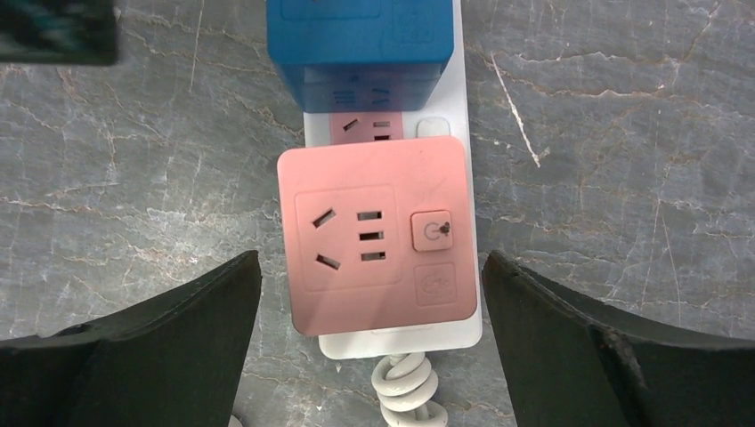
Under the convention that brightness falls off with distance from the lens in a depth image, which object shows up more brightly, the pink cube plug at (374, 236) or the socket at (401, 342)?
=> the pink cube plug
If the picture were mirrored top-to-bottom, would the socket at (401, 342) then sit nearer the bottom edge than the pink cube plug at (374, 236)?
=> no
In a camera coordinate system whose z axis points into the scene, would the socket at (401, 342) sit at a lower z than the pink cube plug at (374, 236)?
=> no
